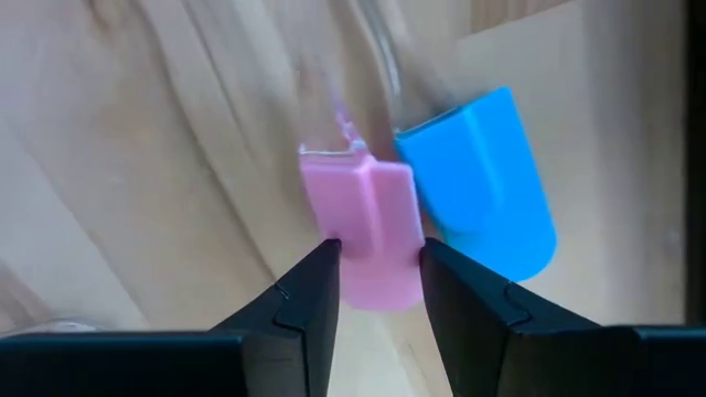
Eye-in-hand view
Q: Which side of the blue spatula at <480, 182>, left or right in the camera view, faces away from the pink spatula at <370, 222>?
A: right
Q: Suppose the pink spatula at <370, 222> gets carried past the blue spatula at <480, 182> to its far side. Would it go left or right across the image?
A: right
